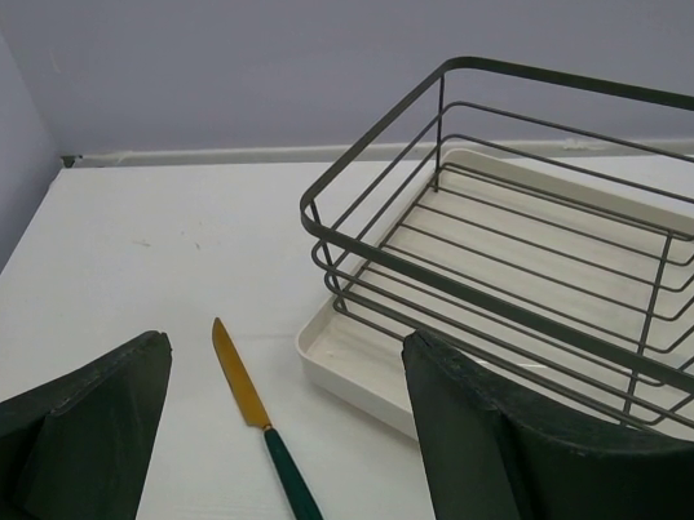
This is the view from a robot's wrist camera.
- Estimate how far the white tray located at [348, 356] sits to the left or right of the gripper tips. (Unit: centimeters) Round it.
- 4 centimeters right
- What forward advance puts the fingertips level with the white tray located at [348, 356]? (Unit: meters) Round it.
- 0.10 meters
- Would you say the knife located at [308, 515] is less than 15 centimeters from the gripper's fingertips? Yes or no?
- No
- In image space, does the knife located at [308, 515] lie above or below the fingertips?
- Below
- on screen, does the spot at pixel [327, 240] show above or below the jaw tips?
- Above
